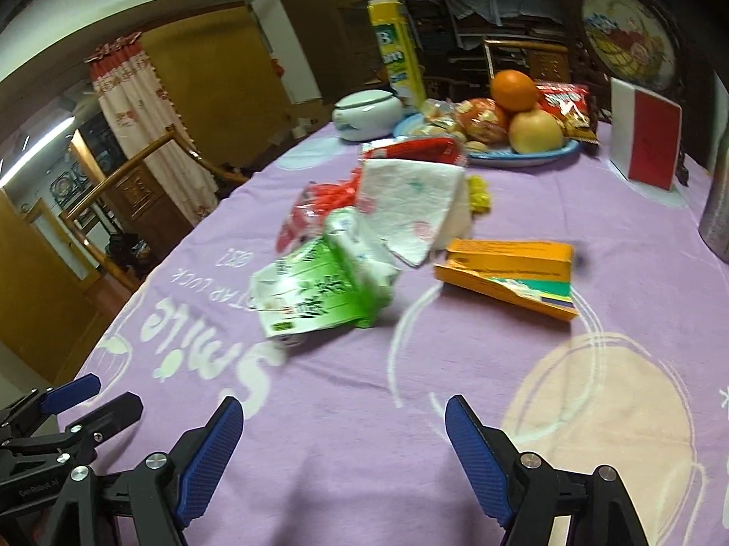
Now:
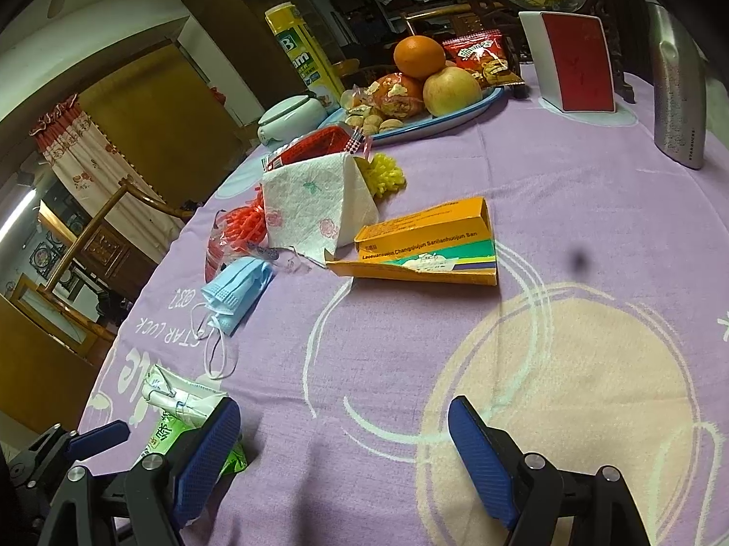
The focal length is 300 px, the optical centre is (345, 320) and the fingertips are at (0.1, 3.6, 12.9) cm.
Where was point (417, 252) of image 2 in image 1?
[505, 276]
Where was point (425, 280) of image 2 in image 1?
[514, 303]
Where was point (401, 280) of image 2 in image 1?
[490, 296]
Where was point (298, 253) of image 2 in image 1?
[386, 245]
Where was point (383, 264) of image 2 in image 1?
[486, 280]
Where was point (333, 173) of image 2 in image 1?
[445, 182]
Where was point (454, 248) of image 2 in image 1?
[539, 282]
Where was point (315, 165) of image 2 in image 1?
[428, 168]
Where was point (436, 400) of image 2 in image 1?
[515, 408]
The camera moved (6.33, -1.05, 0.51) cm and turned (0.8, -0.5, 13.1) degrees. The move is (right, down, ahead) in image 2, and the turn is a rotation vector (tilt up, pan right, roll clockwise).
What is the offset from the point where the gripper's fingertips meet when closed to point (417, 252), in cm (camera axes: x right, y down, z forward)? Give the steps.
In image 1: (505, 276)
Lens distortion: too large to triangulate
Depth by eye ≈ 19.6 cm
Right of the camera ≈ 4.8 cm
Down from the camera ≈ -4.7 cm
Offset = (right, down, depth) - fingertips = (4.8, -4.7, 19.6) - (0.1, 3.6, 12.9) = (4.7, -8.3, 6.7) cm
Is that point where the fingertips would close? no
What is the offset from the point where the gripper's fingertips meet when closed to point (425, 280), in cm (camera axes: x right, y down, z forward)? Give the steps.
In image 1: (514, 303)
Lens distortion: too large to triangulate
Depth by eye ≈ 17.1 cm
Right of the camera = (x - centre x) * depth / focal length = (425 - 345) * 17.1 / 300 = 4.6 cm
Down from the camera = (y - centre y) * depth / focal length = (280 - 320) * 17.1 / 300 = -2.3 cm
Offset = (right, down, depth) - fingertips = (4.6, -2.3, 17.1) - (0.1, 3.6, 12.9) = (4.5, -5.9, 4.2) cm
Is that point where the fingertips would close? no
